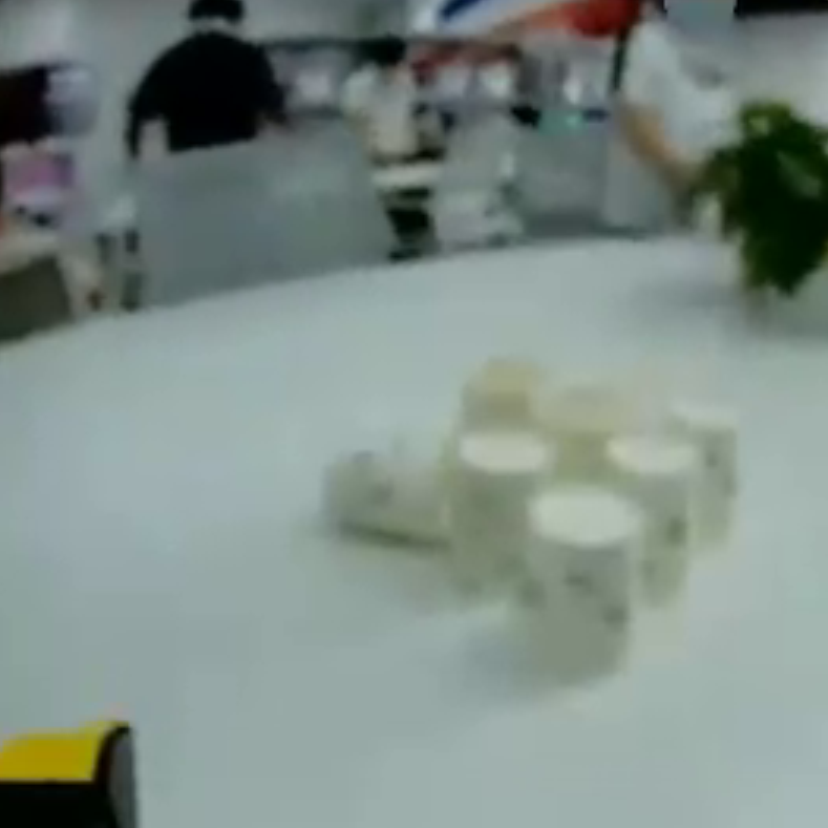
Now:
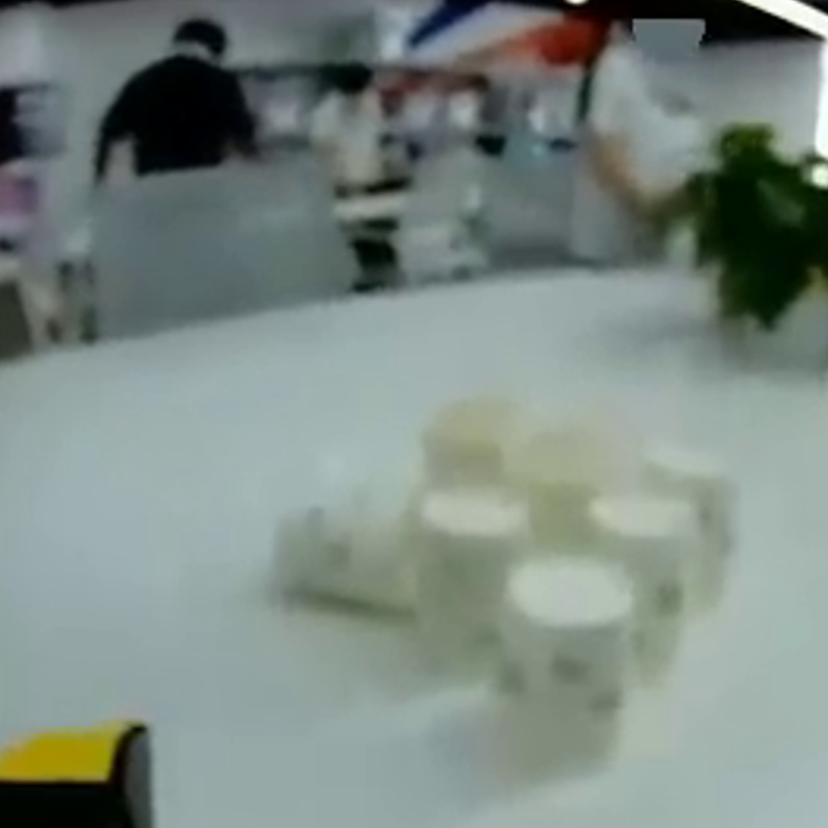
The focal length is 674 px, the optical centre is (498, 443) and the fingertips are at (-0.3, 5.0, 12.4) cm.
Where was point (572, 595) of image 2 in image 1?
[585, 520]
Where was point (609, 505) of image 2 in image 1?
[625, 446]
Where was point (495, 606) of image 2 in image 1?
[520, 534]
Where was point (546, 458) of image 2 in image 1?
[573, 408]
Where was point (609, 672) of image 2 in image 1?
[617, 586]
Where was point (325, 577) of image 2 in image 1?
[369, 514]
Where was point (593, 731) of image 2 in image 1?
[607, 642]
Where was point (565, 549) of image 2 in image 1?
[582, 481]
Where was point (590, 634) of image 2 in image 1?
[599, 552]
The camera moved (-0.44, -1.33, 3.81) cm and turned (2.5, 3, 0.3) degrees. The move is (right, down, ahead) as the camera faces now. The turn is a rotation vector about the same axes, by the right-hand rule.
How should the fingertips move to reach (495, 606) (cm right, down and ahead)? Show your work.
Same point in image 1: (520, 534)
Lens distortion: small
With the camera's turn undone = (520, 534) rotated by (-2.5, -3, -0.3) degrees = (485, 564)
Parallax in y = 564 − 606 = -42 px
Pixels from centre = 564 − 443 = 121 px
Depth = (focal length × move down − pixels from centre × move ahead) ÷ parallax = (674 × (-1.33) − 121 × 3.81) ÷ (-42) = (-896.42 − 461.01) ÷ (-42) = -1357.43 ÷ (-42) = 32.3 cm
Right of the camera ≈ -0.1 cm
Down from the camera ≈ 8.0 cm
Offset = (right, down, depth) − fingertips = (-0.1, 8.0, 32.3) − (-0.3, 5.0, 12.4) = (0.2, 3.0, 19.9) cm
Would closing now pinch that exact spot? no
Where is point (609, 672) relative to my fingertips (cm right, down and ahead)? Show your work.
Same point in image 1: (617, 586)
Lens distortion: too large to triangulate
Estimated depth ≈ 25.5 cm
Right of the camera ≈ 4.4 cm
Down from the camera ≈ 9.1 cm
Offset = (right, down, depth) − fingertips = (4.4, 9.1, 25.5) − (-0.3, 5.0, 12.4) = (4.7, 4.1, 13.1) cm
Would closing now pinch that exact spot? no
